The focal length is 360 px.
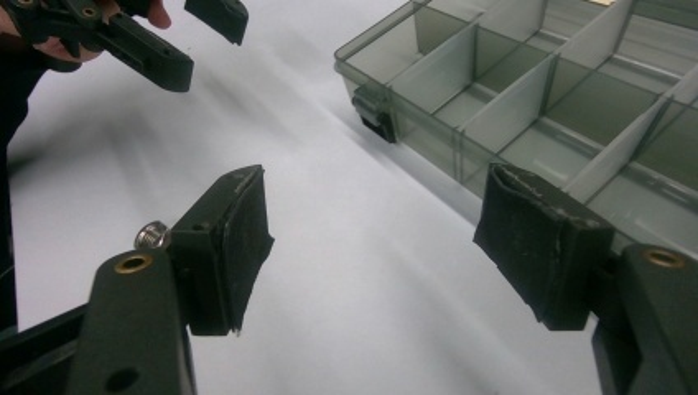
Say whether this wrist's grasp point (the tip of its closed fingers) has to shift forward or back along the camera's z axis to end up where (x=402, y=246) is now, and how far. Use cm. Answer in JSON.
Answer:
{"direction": "forward", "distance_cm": 6.8}

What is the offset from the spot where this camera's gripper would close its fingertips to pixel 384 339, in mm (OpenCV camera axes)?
(7, 57, 46)

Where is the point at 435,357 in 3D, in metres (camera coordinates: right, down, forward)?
(0.036, 0.067, 0.149)

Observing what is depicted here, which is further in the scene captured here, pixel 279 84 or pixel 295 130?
pixel 279 84

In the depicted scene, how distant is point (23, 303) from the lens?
22.8cm

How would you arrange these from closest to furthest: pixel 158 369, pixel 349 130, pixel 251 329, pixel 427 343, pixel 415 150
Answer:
pixel 158 369, pixel 427 343, pixel 251 329, pixel 415 150, pixel 349 130

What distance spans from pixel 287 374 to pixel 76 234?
19.3cm

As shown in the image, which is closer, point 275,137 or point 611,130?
point 611,130

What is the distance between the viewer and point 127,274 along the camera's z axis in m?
0.065

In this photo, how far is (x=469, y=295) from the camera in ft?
0.521

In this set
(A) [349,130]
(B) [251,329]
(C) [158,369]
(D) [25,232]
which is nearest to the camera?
(C) [158,369]

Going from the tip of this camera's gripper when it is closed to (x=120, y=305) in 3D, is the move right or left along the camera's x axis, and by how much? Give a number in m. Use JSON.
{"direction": "left", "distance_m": 0.046}

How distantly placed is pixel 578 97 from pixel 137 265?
7.60 inches

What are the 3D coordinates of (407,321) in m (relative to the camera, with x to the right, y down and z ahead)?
(0.026, 0.056, 0.160)

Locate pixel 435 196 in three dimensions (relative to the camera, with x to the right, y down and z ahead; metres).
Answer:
(0.046, 0.000, 0.191)

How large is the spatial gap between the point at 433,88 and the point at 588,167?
0.322ft

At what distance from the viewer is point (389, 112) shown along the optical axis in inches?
7.59

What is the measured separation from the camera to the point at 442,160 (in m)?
0.183

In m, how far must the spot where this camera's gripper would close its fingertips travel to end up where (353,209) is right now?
0.088

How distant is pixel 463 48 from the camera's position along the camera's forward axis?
20.0 cm

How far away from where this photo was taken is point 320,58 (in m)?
0.287

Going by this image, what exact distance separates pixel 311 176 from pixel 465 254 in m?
0.102

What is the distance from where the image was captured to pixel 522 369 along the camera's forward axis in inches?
5.44

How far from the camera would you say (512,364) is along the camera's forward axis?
140 millimetres

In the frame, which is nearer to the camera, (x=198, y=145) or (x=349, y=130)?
(x=349, y=130)

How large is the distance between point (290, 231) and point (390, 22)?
0.142 meters
